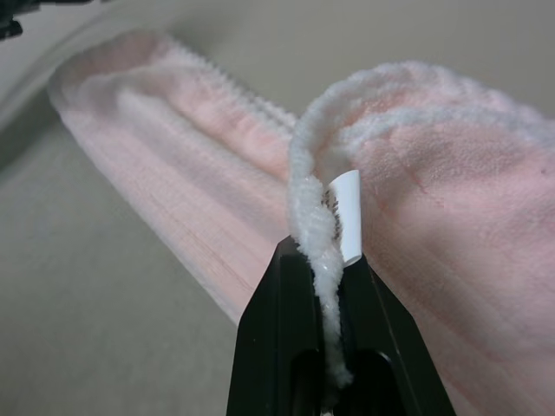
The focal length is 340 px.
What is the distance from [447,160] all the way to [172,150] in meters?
0.139

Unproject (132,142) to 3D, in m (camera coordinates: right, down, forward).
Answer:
(-0.086, -0.039, 0.207)

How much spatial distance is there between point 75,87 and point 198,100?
90mm

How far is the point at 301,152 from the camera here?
90 mm

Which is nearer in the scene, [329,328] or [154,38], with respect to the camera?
[329,328]

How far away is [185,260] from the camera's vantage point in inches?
6.56

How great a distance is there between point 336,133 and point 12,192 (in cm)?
25.3

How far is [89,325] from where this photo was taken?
17.2 cm

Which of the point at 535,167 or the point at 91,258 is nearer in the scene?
the point at 535,167

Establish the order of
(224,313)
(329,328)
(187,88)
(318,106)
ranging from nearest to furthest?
(329,328), (318,106), (224,313), (187,88)

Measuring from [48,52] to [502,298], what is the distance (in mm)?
425

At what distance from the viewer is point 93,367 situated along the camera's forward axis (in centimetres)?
16.2

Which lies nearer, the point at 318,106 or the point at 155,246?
the point at 318,106

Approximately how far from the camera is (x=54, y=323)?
0.588 feet

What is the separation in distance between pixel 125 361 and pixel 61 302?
0.185ft

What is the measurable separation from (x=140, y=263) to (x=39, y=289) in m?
0.067

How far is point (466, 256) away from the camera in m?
0.105

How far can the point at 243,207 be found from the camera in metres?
0.156

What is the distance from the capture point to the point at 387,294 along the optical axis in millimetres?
67

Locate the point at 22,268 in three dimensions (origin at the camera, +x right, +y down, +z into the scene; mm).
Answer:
(-153, 37, 207)

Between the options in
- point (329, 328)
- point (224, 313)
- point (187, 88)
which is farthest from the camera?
point (187, 88)

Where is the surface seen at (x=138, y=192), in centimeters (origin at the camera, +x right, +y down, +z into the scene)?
(-7.8, -0.8, 19.8)

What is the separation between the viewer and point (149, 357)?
157 mm
